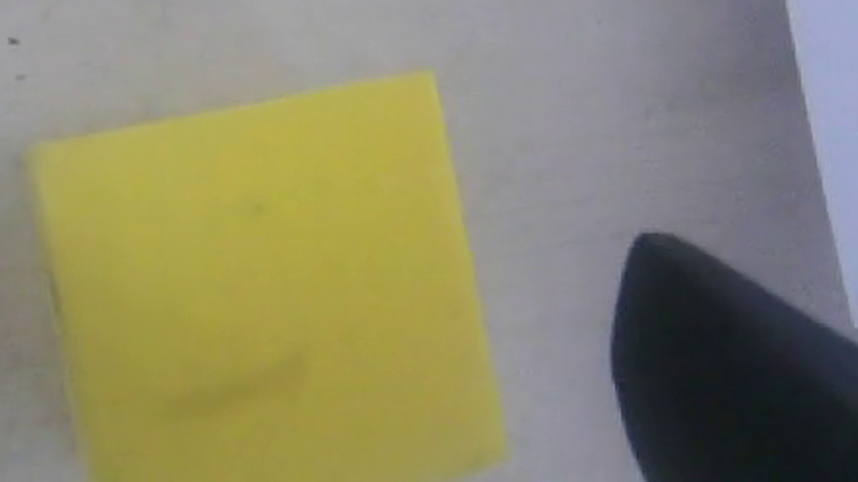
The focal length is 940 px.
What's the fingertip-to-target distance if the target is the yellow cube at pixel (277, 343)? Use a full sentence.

Measured at the fingertips, my distance to the yellow cube at pixel (277, 343) is 0.4 inches.

